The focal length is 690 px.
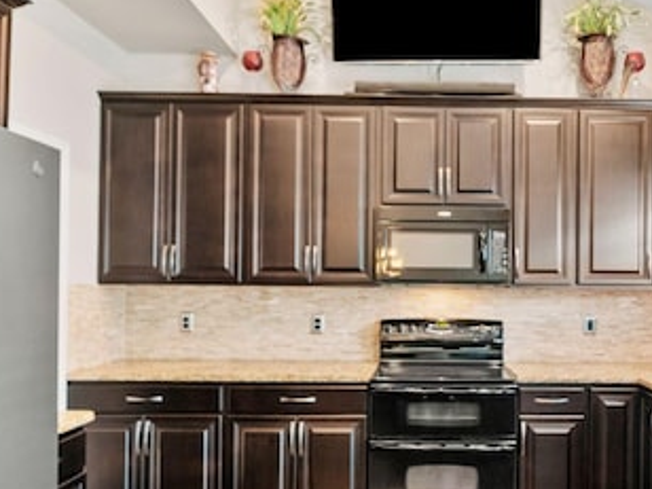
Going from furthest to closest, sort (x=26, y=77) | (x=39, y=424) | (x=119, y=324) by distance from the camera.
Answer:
1. (x=119, y=324)
2. (x=26, y=77)
3. (x=39, y=424)

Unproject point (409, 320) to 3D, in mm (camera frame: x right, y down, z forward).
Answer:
(499, 449, 4008)

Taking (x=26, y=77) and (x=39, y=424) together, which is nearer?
(x=39, y=424)

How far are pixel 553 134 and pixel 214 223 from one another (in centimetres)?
193

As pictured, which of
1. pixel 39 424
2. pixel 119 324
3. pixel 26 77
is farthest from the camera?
pixel 119 324

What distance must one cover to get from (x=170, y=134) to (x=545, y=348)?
245cm

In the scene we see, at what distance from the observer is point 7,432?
1634 mm

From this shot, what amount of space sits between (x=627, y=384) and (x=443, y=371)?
98 cm

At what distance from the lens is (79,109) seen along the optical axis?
3.81 meters

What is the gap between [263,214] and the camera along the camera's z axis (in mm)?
3886

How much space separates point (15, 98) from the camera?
10.7ft

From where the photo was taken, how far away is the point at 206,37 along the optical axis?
3912 millimetres

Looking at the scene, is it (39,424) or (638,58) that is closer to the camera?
(39,424)

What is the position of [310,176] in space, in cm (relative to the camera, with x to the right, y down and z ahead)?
(-7, -37, 386)

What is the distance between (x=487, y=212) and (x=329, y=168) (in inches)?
35.5

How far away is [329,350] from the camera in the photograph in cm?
414

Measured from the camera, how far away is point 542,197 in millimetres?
3692

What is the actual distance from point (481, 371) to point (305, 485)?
109 centimetres

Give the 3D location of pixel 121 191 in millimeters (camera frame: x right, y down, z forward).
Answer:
(-1073, -278, 3990)

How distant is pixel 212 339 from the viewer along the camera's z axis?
4225 mm

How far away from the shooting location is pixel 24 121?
3340 millimetres

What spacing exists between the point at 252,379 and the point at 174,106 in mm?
1547
